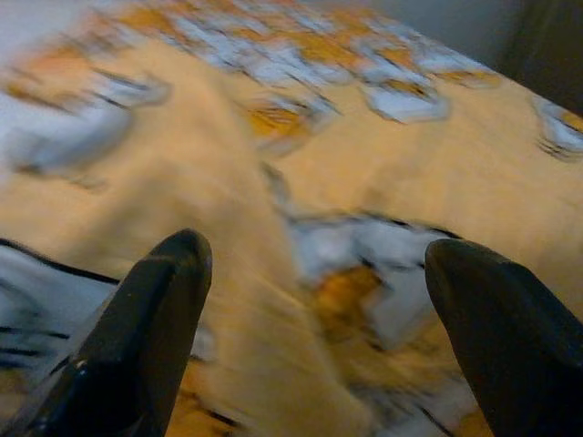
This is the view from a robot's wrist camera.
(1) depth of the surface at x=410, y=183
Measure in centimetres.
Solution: That's 38.6 centimetres.
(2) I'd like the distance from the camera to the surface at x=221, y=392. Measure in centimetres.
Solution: About 30.0 centimetres from the camera.
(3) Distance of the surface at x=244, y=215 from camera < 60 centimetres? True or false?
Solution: True
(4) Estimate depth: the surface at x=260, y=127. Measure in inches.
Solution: Roughly 17.1 inches from the viewpoint.
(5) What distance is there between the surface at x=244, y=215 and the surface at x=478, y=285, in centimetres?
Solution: Around 22.7 centimetres, point to point.
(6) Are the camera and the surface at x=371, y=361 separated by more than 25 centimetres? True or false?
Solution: True
